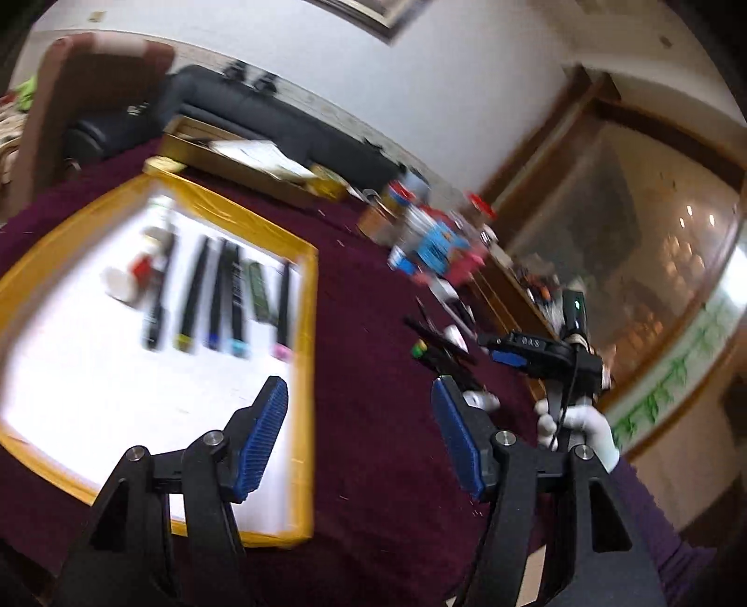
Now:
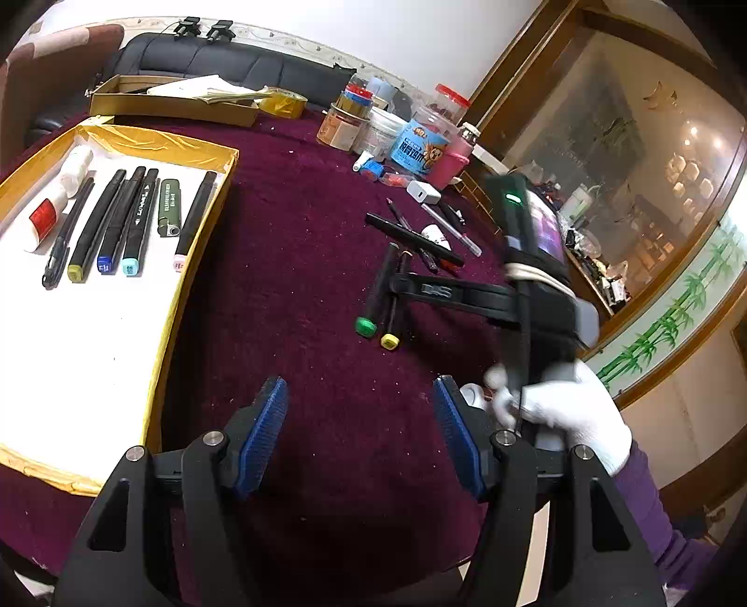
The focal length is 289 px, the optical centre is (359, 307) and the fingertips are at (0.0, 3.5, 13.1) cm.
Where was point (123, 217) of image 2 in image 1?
[216, 291]
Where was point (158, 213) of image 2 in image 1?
[252, 297]
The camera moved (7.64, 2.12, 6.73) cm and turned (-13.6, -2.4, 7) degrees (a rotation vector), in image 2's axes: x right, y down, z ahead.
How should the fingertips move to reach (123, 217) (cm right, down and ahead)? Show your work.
Same point in image 1: (216, 291)
Lens distortion: too large to triangulate
Depth ≈ 16.5 cm
Right of the camera ≈ -18.9 cm
Down from the camera ≈ -7.2 cm
Offset = (right, down, depth) − fingertips = (-18.9, -7.2, 16.5) − (0.0, 3.5, 13.1) = (-18.9, -10.7, 3.4) cm
Between the fingers? no
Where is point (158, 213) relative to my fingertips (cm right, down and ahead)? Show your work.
Same point in image 1: (252, 297)
Lens distortion: too large to triangulate
Depth ≈ 19.3 cm
Right of the camera ≈ -17.1 cm
Down from the camera ≈ -8.1 cm
Offset = (right, down, depth) − fingertips = (-17.1, -8.1, 19.3) − (0.0, 3.5, 13.1) = (-17.1, -11.6, 6.2) cm
Between the fingers? no
